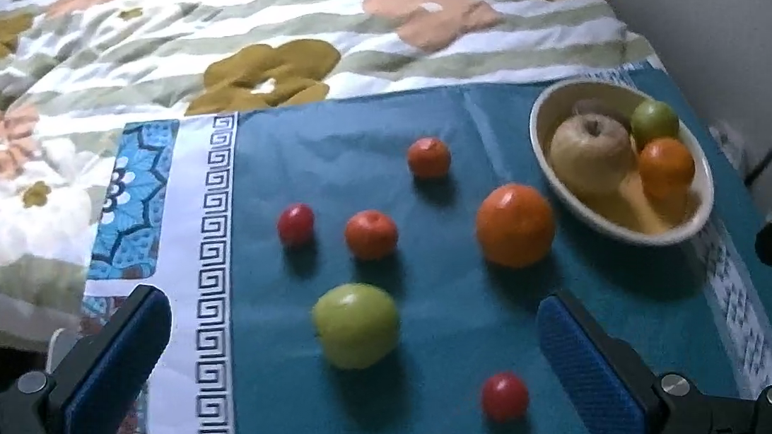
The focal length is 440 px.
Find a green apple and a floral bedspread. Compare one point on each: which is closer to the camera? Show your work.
Green apple: at (356, 315), depth ~ 24.3 cm
Floral bedspread: at (10, 102), depth ~ 76.4 cm
Depths: 24.3 < 76.4
Closer to the camera: green apple
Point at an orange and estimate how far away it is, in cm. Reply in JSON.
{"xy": [513, 220], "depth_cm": 28.4}
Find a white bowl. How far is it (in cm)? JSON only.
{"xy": [556, 102], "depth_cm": 39.3}
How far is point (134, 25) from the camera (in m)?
0.89
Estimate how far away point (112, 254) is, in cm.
32.0
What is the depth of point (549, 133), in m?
0.39
